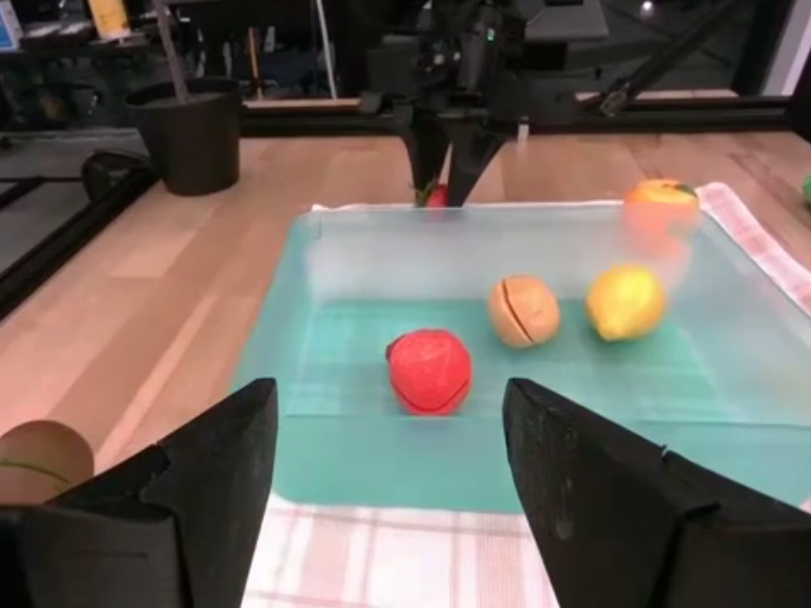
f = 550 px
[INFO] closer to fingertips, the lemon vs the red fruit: The red fruit
